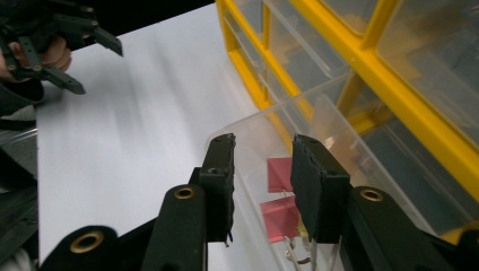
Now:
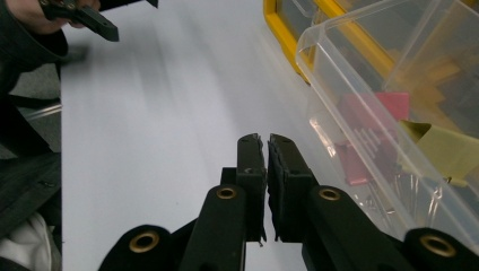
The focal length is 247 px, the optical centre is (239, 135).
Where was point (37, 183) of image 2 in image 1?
[21, 221]
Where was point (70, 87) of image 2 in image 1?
[46, 129]
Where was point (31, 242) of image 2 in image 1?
out of view
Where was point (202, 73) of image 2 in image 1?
[171, 110]
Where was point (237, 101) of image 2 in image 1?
[203, 136]
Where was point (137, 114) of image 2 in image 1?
[111, 152]
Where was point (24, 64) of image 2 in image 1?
[2, 112]
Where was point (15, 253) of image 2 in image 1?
out of view
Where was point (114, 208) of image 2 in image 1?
hidden
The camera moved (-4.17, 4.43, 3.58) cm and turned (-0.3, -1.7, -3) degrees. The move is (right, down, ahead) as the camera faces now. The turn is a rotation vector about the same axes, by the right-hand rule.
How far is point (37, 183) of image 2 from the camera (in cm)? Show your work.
Same point in image 1: (21, 221)
Lens distortion: small
With the camera's turn undone = (21, 221) rotated by (0.3, 1.7, 3) degrees = (30, 206)
Parallax in y = 206 - 183 = 23 px
Pixels from centre = 206 - 135 = 71 px
Depth = (focal length * move down - pixels from centre * move ahead) / parallax = (247 * 4.43 - 71 * 3.58) / 23 = (1094.21 - 254.18) / 23 = 840.03 / 23 = 36.5 cm
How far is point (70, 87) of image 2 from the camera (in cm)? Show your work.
Same point in image 1: (46, 129)
Lens distortion: small
With the camera's turn undone = (46, 129) rotated by (0.3, 1.7, 3) degrees = (58, 118)
Parallax in y = 118 - 87 = 31 px
Pixels from centre = 118 - 135 = -17 px
Depth = (focal length * move down - pixels from centre * move ahead) / parallax = (247 * 4.43 - (-17) * 3.58) / 31 = (1094.21 - (-60.86)) / 31 = 1155.07 / 31 = 37.3 cm
